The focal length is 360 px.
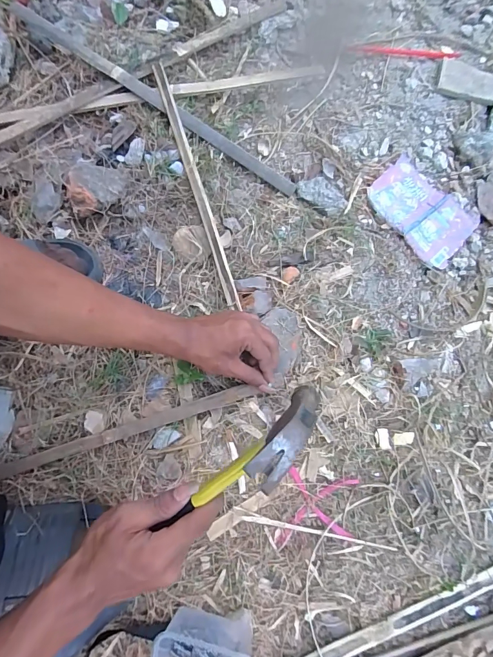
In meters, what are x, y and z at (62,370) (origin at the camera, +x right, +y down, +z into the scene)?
(-0.243, 0.054, 0.469)

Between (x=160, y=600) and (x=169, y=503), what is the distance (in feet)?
0.657

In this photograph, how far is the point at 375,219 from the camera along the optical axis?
0.530 meters

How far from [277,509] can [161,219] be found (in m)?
0.418

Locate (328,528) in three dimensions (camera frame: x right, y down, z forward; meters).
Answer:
(0.097, 0.236, 0.439)

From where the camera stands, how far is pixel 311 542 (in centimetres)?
44.2

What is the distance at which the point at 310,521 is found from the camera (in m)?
0.448

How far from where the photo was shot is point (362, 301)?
0.513 metres

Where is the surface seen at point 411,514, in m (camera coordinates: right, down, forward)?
(0.197, 0.223, 0.447)

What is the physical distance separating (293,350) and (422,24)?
0.580 m

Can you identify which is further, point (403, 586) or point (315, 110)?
point (315, 110)

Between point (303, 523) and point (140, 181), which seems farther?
point (140, 181)

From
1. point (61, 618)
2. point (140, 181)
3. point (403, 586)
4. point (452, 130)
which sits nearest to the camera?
point (61, 618)

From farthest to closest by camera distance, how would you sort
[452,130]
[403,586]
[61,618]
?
[452,130]
[403,586]
[61,618]

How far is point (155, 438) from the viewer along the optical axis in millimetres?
444

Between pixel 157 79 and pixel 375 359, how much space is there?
52.0cm

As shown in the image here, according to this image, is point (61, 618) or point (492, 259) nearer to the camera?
point (61, 618)

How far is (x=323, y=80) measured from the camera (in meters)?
0.556

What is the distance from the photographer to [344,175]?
540mm

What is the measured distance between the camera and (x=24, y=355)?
463mm

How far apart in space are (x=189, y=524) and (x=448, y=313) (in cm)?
43.6

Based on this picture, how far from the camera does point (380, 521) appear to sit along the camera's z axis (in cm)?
44.6

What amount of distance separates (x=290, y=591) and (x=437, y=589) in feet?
0.564
